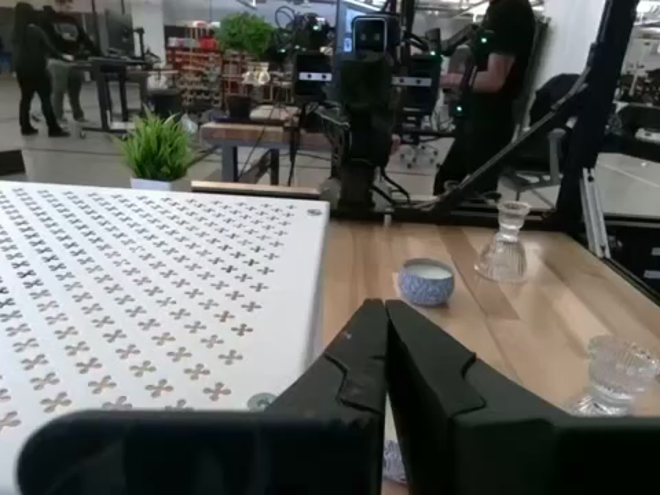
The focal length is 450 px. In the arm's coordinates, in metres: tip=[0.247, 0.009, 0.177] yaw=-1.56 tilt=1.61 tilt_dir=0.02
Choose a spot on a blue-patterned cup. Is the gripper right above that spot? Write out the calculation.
Blue-patterned cup: pixel (425, 275)
Where the gripper would land: (377, 415)
Offset right in the image ≈ 0.082 m
Offset up in the image ≈ 0.358 m
Image right, in the arm's axes = (cos(yaw), sin(yaw)) = (cos(-1.56), sin(-1.56)) = (0.011, -1.000)
Image up, in the arm's axes = (-sin(yaw), cos(yaw)) = (1.000, 0.011)
Move = offset right · image right + offset up · image up = 0.082 · (0.011, -1.000) + 0.358 · (1.000, 0.011) = (0.359, -0.078) m
Target = tip + move = (0.247, 0.009) + (0.359, -0.078) = (0.606, -0.069) m
Distance to move = √(0.359² + (-0.078)²) = 0.367 m
Lined up (within 0.02 m)? 0.367 ≥ 0.02, so no
